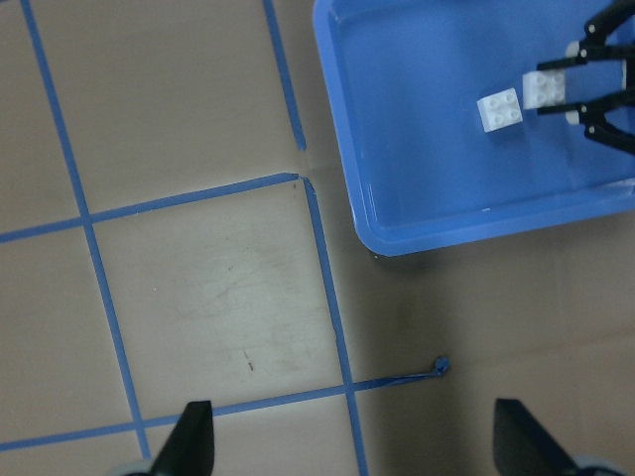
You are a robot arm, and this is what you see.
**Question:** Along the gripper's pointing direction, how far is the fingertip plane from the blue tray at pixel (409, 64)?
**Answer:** Approx. 327 mm.

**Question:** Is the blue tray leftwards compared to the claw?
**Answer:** No.

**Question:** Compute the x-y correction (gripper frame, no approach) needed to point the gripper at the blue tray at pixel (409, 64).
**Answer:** 75 mm right, 198 mm up.

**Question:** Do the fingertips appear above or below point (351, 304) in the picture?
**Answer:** Below.

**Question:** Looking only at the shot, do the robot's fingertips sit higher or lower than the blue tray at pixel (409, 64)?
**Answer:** Lower.

